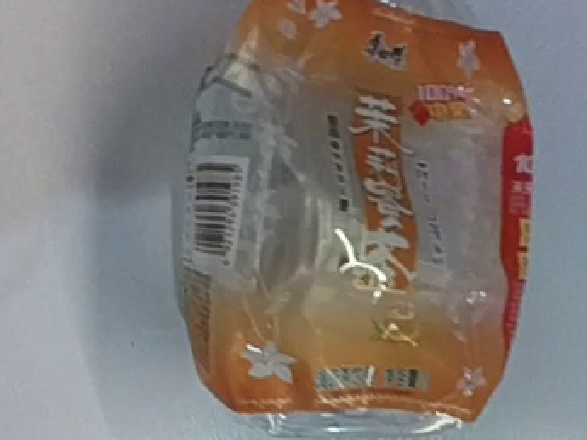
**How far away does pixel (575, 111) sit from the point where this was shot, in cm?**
26.4 centimetres

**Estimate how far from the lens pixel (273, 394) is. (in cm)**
16.5 centimetres

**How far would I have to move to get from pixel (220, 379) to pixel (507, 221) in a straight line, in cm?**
11.1 centimetres

